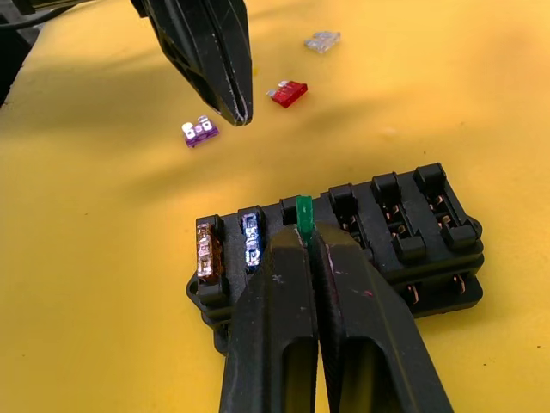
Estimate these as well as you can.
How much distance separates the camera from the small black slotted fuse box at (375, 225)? 0.12 meters or so.
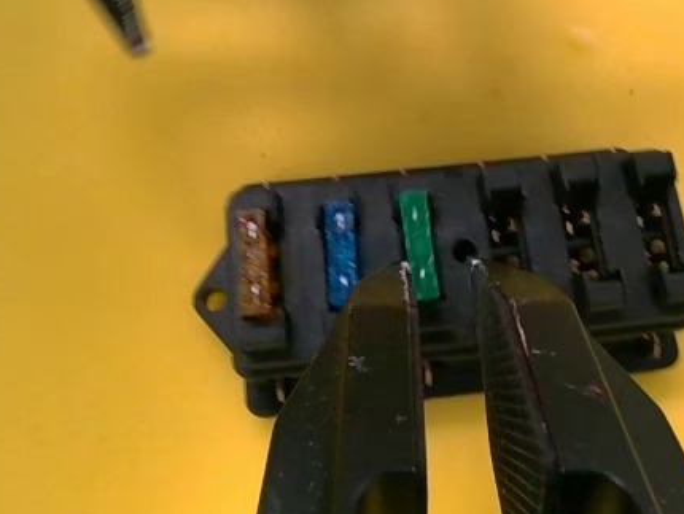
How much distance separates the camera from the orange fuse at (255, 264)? 0.12 meters or so.
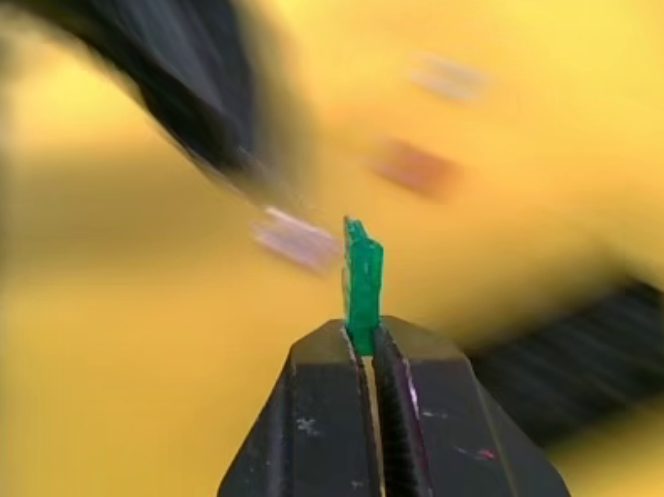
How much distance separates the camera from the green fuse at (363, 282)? 0.10 meters or so.
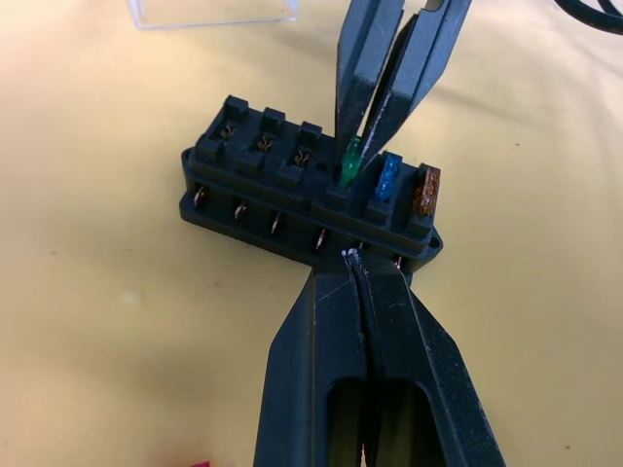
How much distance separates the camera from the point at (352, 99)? 0.12 meters or so.
